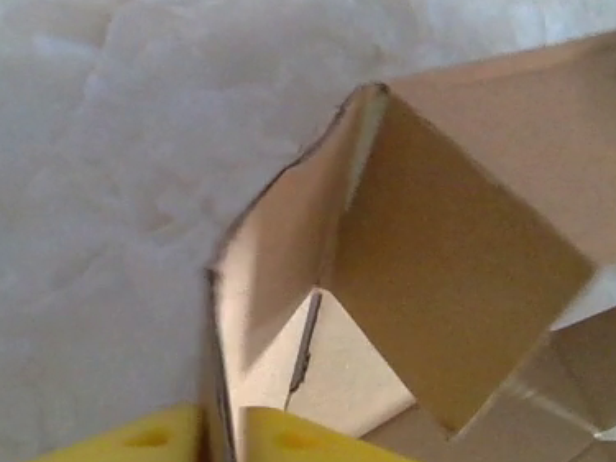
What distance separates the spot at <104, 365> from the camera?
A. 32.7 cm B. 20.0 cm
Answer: B
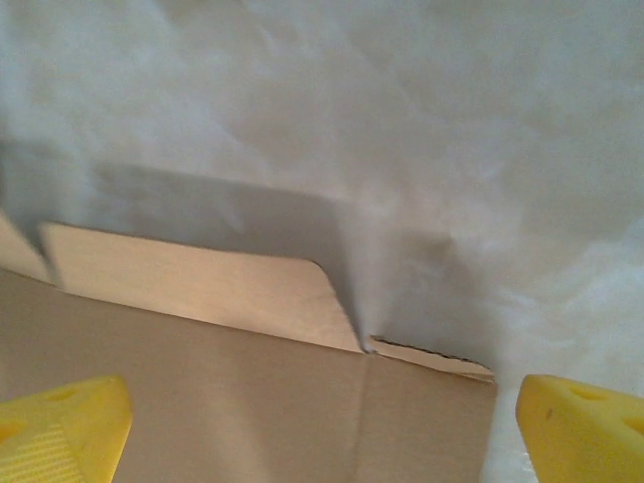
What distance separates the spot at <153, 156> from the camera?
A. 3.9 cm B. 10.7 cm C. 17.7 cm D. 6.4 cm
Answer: C
